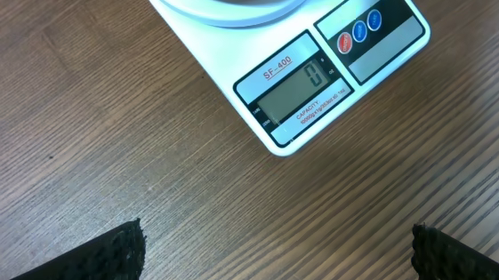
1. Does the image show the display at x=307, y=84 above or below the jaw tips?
above
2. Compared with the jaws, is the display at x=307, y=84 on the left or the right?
right
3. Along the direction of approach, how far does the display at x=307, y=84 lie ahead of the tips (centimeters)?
12.7
